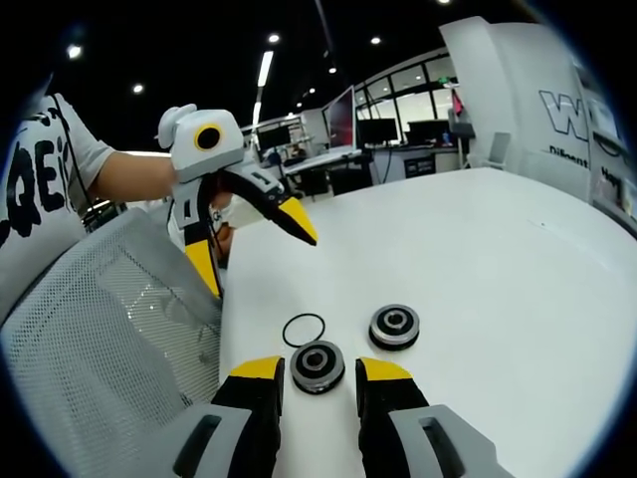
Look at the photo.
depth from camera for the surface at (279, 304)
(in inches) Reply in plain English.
From the lens, the surface at (279, 304) is about 9.5 in away.
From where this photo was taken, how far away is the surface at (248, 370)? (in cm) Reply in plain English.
The surface at (248, 370) lies at roughly 8.8 cm from the camera.
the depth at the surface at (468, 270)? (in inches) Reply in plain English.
Relative to the camera, the surface at (468, 270) sits at a depth of 8.4 in.
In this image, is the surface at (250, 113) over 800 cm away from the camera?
no
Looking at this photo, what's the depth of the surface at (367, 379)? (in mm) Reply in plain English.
Measured from the camera, the surface at (367, 379) is 79 mm away.
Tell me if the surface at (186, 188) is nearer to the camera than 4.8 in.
no
